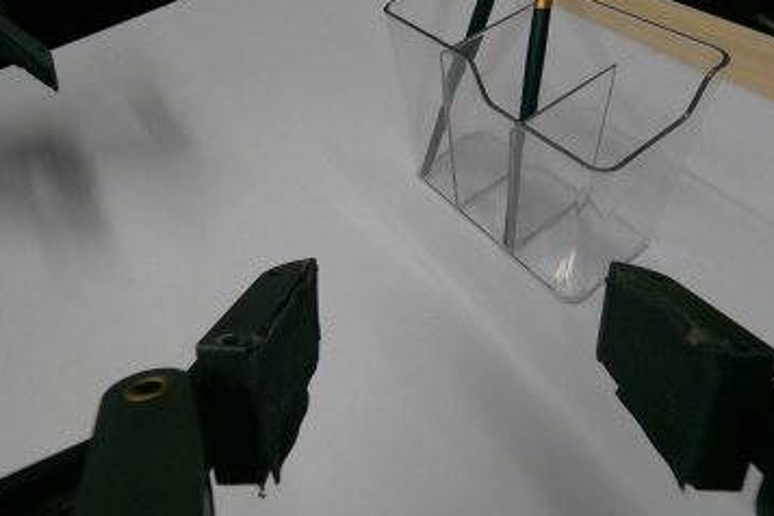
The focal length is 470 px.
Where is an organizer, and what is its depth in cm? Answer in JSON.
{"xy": [558, 178], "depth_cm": 17.2}
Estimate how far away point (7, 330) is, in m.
0.269
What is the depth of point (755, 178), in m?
0.251
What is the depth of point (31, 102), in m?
0.419
